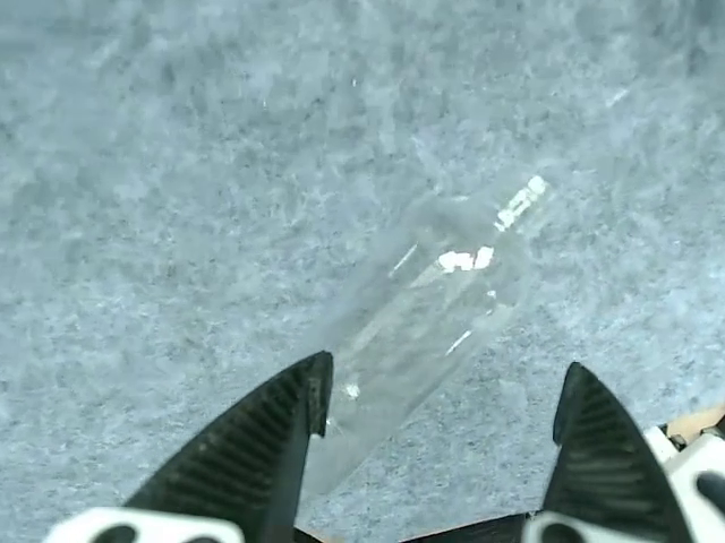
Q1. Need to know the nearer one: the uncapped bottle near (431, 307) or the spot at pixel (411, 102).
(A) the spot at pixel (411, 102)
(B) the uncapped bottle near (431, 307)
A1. A

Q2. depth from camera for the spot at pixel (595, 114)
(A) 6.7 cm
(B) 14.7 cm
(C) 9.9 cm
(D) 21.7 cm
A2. B

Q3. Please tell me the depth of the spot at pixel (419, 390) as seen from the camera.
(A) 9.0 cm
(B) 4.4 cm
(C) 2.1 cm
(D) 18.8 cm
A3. D

